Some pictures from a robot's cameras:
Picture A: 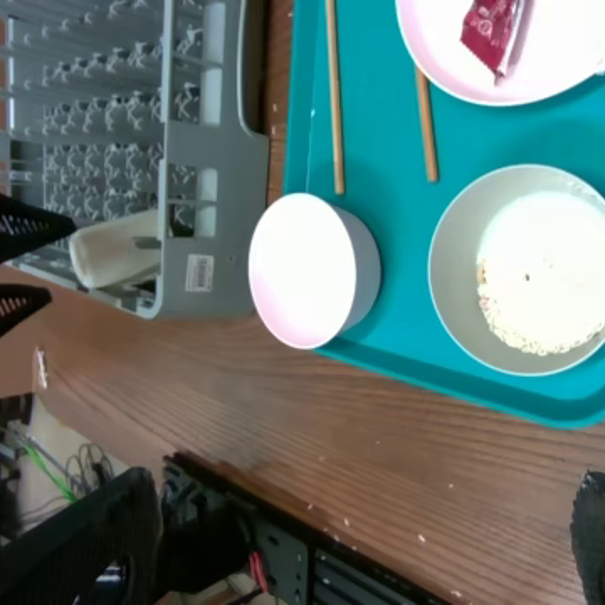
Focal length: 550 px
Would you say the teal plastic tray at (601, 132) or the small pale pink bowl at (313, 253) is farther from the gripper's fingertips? The small pale pink bowl.
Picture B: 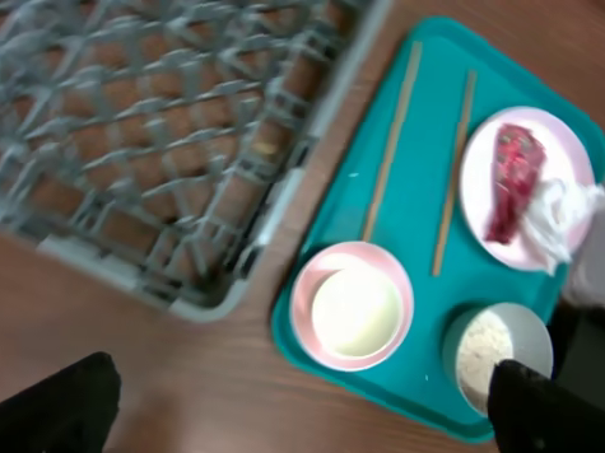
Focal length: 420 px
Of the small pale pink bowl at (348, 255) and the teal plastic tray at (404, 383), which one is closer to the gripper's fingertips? The small pale pink bowl.
